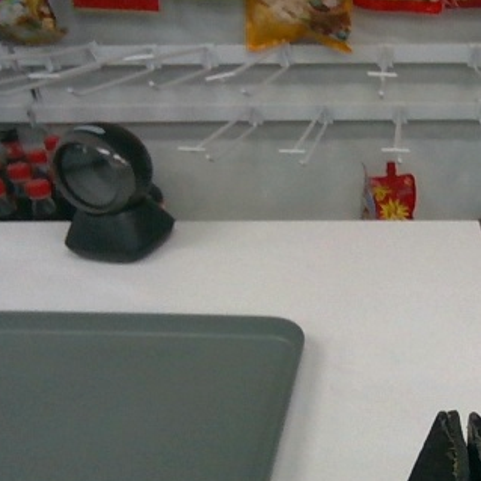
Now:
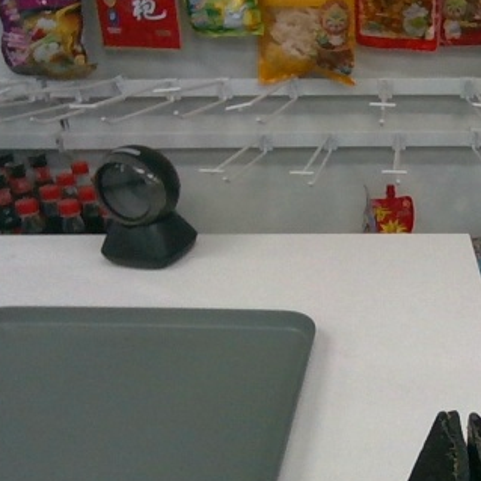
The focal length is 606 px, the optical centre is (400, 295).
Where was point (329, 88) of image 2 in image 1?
[324, 55]
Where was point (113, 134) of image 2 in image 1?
[89, 107]
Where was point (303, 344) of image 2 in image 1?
[291, 356]
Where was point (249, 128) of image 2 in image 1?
[236, 100]
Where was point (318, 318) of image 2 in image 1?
[309, 324]
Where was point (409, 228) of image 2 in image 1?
[410, 208]
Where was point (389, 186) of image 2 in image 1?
[390, 163]
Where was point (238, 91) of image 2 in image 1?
[225, 58]
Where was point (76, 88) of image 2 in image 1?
[46, 55]
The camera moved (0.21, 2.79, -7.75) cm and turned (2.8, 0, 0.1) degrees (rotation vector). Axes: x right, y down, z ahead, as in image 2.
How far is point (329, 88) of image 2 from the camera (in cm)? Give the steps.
Match in image 1: (324, 55)
Lens distortion: small
With the camera's turn undone = (324, 55) rotated by (-2.8, 0, -0.1) degrees = (325, 89)
Disparity in x = 325 - 329 = -4 px, too small to triangulate
Estimated depth ≈ 110.1 cm
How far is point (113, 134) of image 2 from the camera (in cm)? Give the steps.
Match in image 1: (89, 107)
Lens distortion: small
With the camera's turn undone = (89, 107) rotated by (-2.8, 0, -0.1) degrees = (93, 140)
Disparity in x = 93 - 113 = -20 px
Pixels from centre = 93 - 400 = -307 px
Depth = (focal length · move right - pixels from centre · move ahead) / disparity = (606 · 0.21 - (-307) · (-7.75)) / (-20) = (127.26 - 2379.25) / (-20) = -2251.99 / (-20) = 112.6 cm
